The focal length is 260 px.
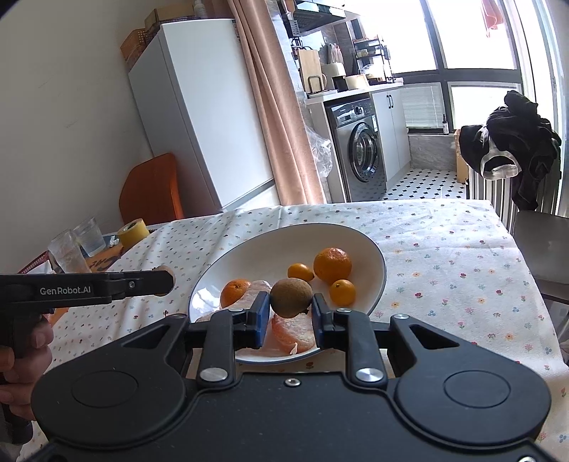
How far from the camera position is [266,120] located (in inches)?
45.23

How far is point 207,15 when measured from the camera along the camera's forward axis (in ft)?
3.05

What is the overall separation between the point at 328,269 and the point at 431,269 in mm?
114

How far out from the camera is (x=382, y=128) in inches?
77.36

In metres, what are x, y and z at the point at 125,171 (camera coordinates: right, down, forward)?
(-0.908, -0.345, 1.203)

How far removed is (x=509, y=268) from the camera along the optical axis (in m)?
0.21

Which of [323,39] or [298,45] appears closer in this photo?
[298,45]

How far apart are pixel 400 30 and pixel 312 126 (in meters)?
1.73

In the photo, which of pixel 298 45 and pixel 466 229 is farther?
pixel 298 45

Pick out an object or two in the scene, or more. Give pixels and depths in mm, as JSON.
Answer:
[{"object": "bowl", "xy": [366, 245], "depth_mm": 274}, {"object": "yellow tape roll", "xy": [133, 229], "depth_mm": 551}]

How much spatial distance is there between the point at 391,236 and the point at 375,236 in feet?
0.07

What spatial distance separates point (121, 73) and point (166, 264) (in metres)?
1.33

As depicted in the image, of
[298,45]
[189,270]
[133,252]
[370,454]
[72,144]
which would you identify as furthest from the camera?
[298,45]

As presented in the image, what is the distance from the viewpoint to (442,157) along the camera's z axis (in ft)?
7.38

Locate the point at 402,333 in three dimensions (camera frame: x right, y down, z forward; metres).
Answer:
(0.035, 0.031, 0.074)

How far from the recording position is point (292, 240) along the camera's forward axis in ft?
1.11

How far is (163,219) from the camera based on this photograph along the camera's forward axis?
112.7 centimetres

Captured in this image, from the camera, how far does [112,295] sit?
0.431 feet
